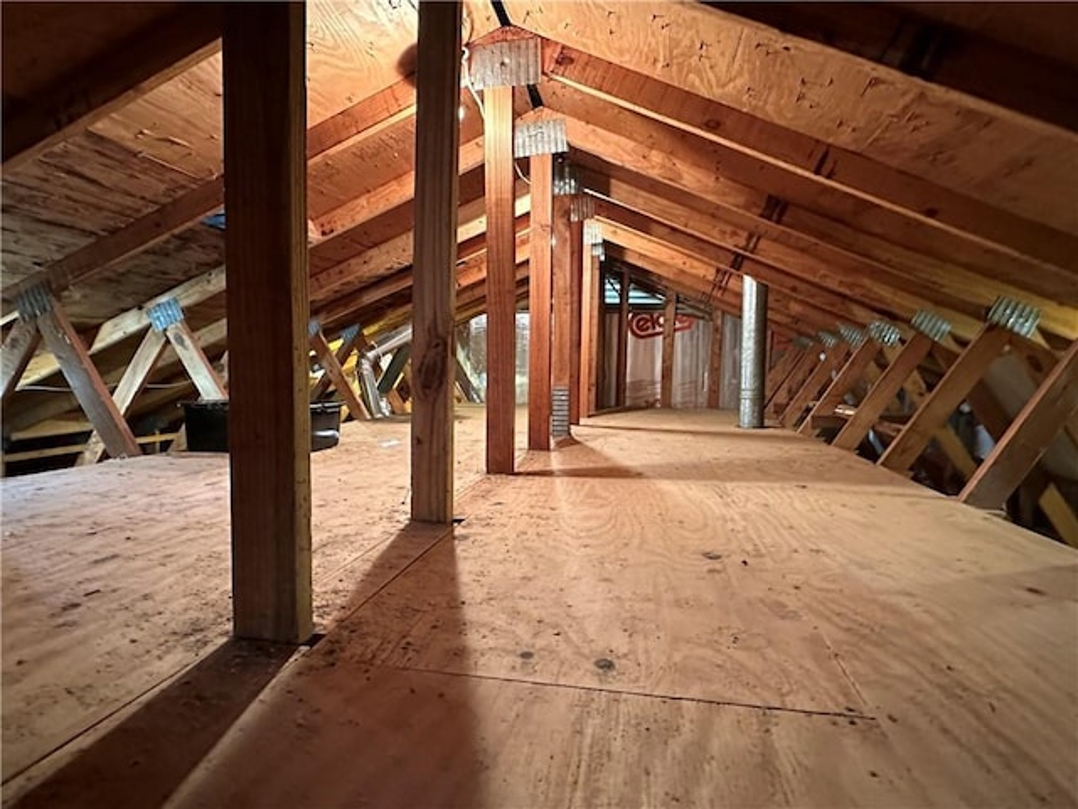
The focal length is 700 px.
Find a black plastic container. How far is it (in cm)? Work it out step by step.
Pixel: (218, 425)
Edge pixels: (184, 422), (339, 425)
Size in the image = sqrt((339 - 184)**2 + (425 - 422)**2) = 155 px
Actual size ~ 58.9 cm
Distance from the camera = focal length * actual size / size in the image = 700 * 58.9 / 155 = 266.0 cm
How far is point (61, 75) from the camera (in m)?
1.39
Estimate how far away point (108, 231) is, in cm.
222.6
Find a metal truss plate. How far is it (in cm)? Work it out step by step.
Pixel: (506, 63)
Edge pixels: (469, 69), (541, 58)
Size in the image = sqrt((541 - 469)**2 + (69 - 58)**2) = 73 px
Actual size ~ 20.7 cm
Distance from the camera = focal length * actual size / size in the image = 700 * 20.7 / 73 = 198.5 cm
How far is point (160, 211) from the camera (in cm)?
221.7
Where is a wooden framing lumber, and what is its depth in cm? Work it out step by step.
Pixel: (501, 280)
Edge pixels: (497, 88), (501, 472)
Size in the image = sqrt((501 - 497)**2 + (472 - 88)**2) = 384 px
Actual size ~ 111.0 cm
Distance from the camera = focal length * actual size / size in the image = 700 * 111.0 / 384 = 202.3 cm
